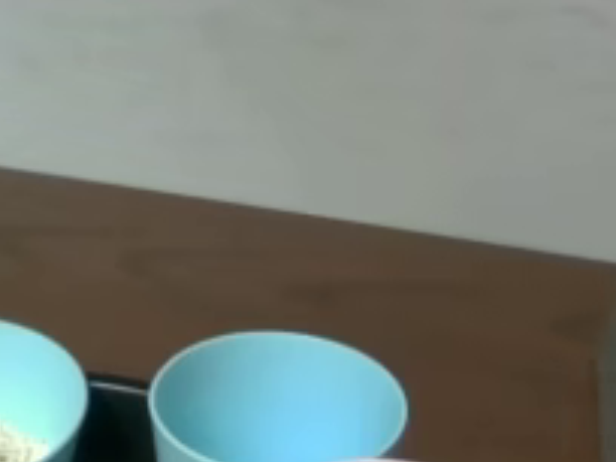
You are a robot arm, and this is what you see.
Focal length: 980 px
Along the camera's viewing axis, pixel (167, 318) is 506 mm out.
In this photo, of pixel (321, 279) and pixel (315, 345), the more distant one is pixel (321, 279).
Of pixel (155, 315) and pixel (40, 167), the one in front from the camera's view is pixel (155, 315).
Seen from the camera, pixel (107, 86) lies at a depth of 645 mm.
Relative to the camera, pixel (529, 179) sits at a depth of 609 mm.
